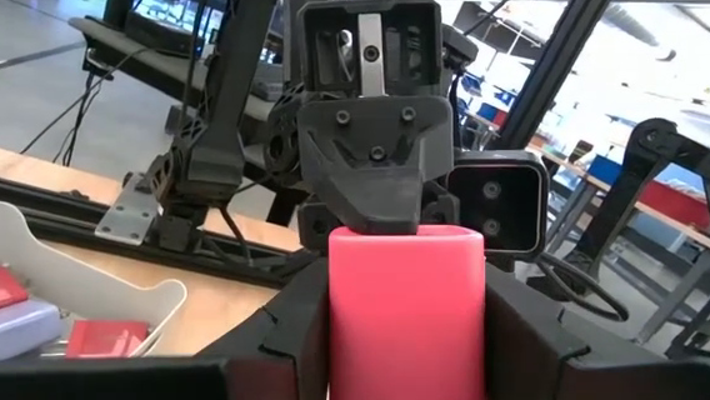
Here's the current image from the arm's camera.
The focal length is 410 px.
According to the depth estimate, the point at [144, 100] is 3456 millimetres from the camera.
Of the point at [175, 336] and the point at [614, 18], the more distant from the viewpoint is the point at [614, 18].
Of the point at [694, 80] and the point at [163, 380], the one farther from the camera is the point at [694, 80].
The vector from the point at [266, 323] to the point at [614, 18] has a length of 5714 millimetres.
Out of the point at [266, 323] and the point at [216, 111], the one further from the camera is the point at [216, 111].
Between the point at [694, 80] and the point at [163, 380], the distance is 5788 millimetres.
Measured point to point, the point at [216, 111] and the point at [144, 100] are 3520 millimetres apart.
